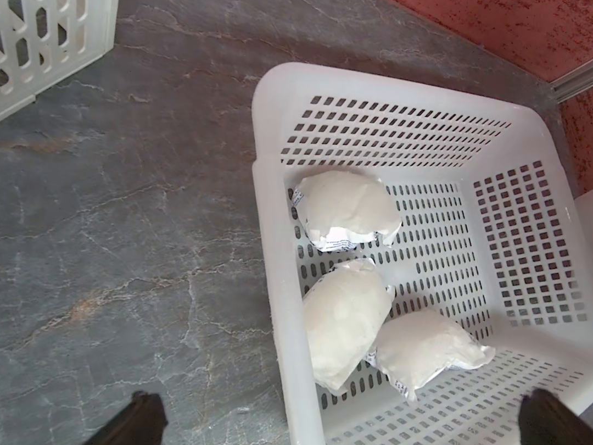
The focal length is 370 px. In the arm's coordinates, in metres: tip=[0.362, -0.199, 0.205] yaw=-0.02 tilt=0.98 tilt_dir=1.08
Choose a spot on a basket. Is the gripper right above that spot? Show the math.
Basket: pixel (276, 283)
Going straight down, the gripper lands at: (178, 374)
Gap right in the image: about 0.019 m
Gap up in the image: about 0.043 m
Image right, in the arm's axes = (cos(yaw), sin(yaw)) = (cos(-0.02), sin(-0.02)) = (1.000, -0.020)
Image up, in the arm's axes = (-sin(yaw), cos(yaw)) = (0.020, 1.000)
Move = gap right * image right + gap up * image up = 0.019 * (1.000, -0.020) + 0.043 * (0.020, 1.000) = (0.020, 0.043) m
Target = tip + move = (0.362, -0.199) + (0.020, 0.043) = (0.382, -0.156) m
Length of the move = sqrt(0.020^2 + 0.043^2) = 0.047 m
Lined up (within 0.02 m)? 0.047 >= 0.02, so no
